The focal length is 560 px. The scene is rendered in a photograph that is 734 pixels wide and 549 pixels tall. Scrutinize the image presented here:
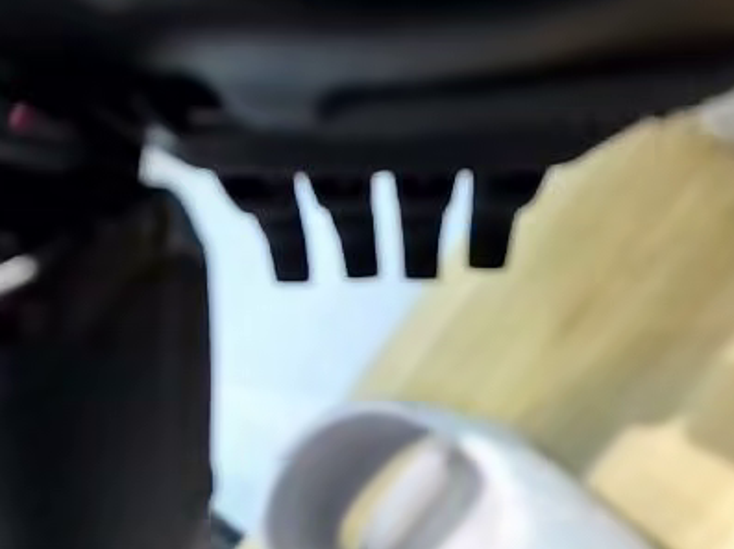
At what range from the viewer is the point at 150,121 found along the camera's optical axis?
6.4 centimetres

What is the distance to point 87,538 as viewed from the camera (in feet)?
0.237

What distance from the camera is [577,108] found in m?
0.058

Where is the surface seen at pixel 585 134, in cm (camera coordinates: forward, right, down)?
(6.4, 2.6, -1.7)

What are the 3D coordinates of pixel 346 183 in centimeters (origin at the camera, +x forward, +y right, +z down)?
(10.1, -0.3, -1.6)

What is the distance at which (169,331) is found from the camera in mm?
74

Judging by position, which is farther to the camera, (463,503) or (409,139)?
(463,503)

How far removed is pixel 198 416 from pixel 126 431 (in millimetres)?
12

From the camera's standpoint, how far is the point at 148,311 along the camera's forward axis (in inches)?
2.78

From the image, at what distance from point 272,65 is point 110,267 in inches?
1.16

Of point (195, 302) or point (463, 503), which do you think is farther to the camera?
point (463, 503)

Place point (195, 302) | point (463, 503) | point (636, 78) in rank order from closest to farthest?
point (636, 78) < point (195, 302) < point (463, 503)

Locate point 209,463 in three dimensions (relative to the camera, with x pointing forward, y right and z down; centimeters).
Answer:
(8.9, -2.4, 3.0)

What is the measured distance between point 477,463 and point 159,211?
0.103 metres

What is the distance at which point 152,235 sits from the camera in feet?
0.228

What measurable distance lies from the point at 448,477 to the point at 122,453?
11.9cm

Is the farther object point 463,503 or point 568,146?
point 463,503

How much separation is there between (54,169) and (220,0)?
0.094 ft

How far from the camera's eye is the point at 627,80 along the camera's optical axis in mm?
53

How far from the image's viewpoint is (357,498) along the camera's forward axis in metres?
0.214

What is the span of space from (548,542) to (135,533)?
0.068 meters

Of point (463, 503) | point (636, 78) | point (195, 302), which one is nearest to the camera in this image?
point (636, 78)

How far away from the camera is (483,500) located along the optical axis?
121 millimetres
